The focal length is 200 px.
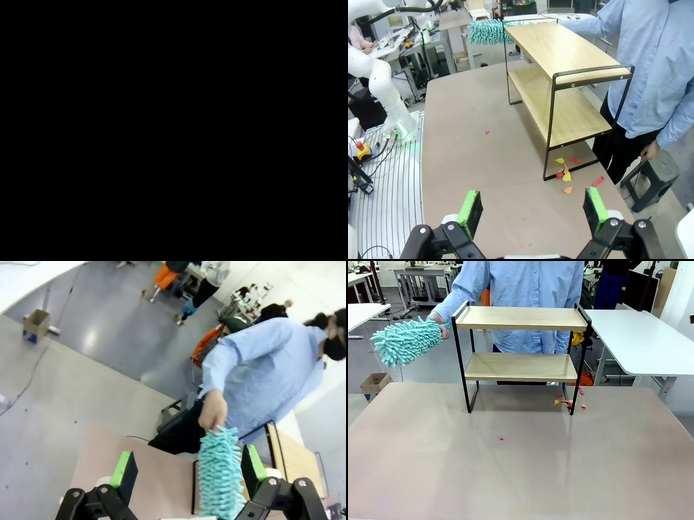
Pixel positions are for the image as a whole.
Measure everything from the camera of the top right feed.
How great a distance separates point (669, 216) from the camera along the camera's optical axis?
1.147 m

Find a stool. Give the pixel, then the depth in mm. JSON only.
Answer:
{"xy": [651, 178], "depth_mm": 1078}

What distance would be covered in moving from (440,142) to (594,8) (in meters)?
4.664

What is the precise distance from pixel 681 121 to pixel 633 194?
3.292ft

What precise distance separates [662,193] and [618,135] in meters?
0.848

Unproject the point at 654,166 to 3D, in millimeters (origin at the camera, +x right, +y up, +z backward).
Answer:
(891, -215, -1075)

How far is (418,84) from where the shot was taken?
2275 mm

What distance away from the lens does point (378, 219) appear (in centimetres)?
61.0

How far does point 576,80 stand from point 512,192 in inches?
14.84

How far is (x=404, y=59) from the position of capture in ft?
6.608

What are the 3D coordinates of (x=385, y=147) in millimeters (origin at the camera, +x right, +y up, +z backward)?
(-696, -69, -830)

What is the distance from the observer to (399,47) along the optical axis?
76.92 inches

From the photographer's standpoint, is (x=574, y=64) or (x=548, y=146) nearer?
(x=574, y=64)

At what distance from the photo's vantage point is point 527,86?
0.654 meters

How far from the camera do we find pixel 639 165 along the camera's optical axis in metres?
1.215

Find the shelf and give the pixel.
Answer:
[563,68]

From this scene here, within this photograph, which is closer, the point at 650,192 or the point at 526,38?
the point at 526,38

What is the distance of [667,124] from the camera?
0.578m
